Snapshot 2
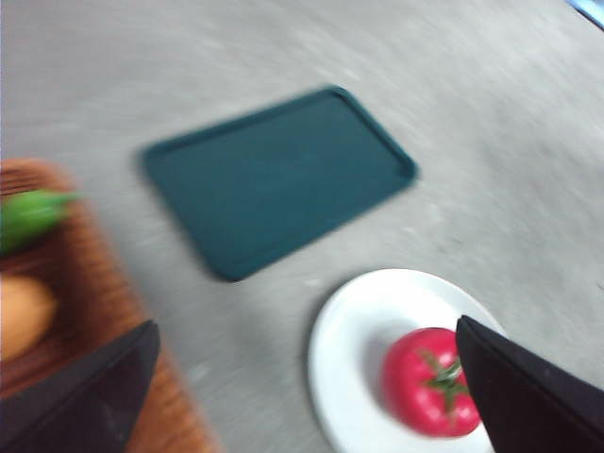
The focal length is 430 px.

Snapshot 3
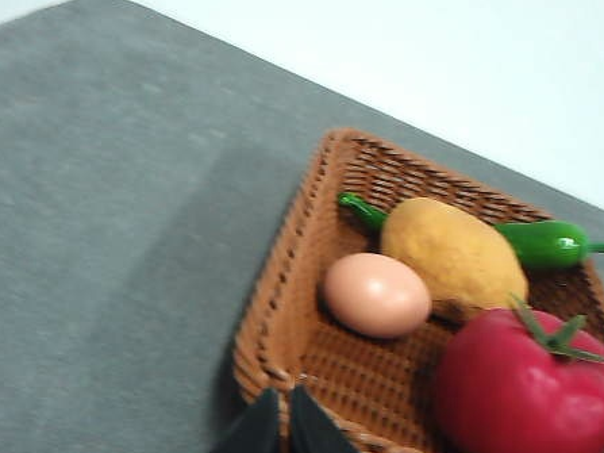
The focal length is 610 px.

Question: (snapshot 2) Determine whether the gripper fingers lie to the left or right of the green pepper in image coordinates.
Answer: Right

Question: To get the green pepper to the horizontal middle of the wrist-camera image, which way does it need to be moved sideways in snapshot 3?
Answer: Left

